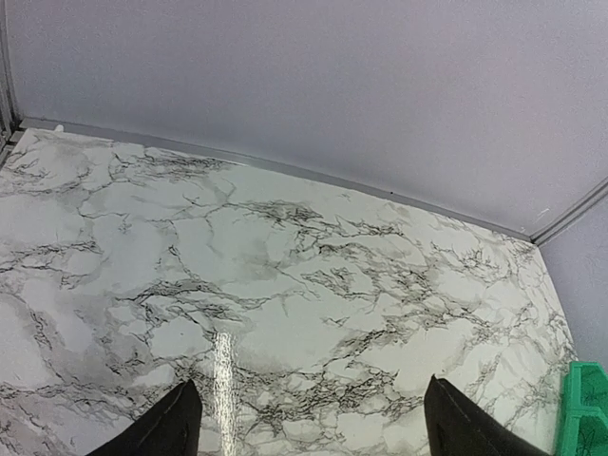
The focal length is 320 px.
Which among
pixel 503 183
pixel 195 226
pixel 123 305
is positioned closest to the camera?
pixel 123 305

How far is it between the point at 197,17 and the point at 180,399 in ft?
1.166

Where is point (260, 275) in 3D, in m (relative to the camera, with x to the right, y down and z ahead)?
(-0.054, 0.045, 0.347)

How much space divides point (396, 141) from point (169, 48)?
33.8cm

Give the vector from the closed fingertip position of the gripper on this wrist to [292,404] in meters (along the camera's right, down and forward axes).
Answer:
(-0.018, 0.111, 0.188)

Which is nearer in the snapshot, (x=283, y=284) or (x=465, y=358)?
(x=283, y=284)

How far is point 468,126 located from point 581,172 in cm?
38.5

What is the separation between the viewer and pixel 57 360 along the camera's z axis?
0.682 ft

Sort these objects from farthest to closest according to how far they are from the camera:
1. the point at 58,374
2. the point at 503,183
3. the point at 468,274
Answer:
the point at 503,183 → the point at 468,274 → the point at 58,374

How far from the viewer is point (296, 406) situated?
0.282 m

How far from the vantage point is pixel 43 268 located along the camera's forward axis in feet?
0.792

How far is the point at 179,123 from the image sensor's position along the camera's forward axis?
1.300 ft

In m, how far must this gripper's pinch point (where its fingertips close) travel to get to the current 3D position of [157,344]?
0.224

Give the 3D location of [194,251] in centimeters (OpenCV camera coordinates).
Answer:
(-12.4, 1.8, 32.9)

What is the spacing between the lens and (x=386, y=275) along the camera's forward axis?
42.5 centimetres

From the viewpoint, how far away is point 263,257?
0.360 meters

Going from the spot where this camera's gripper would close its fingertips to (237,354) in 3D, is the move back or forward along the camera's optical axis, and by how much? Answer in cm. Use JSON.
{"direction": "forward", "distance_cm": 19.5}

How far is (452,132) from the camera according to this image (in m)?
0.444

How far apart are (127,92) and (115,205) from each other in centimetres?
15.3

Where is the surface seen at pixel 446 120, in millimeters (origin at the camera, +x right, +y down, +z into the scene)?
(201, -169, 425)

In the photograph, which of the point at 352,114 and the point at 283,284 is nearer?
the point at 283,284

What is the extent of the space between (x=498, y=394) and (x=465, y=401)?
0.444 meters

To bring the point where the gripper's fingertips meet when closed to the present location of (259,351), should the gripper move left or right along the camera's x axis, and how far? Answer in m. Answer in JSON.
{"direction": "left", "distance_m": 0.050}

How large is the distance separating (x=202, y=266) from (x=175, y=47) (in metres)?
0.253

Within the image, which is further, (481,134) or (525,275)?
(525,275)

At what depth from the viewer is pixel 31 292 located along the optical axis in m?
0.225

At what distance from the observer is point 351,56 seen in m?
0.338
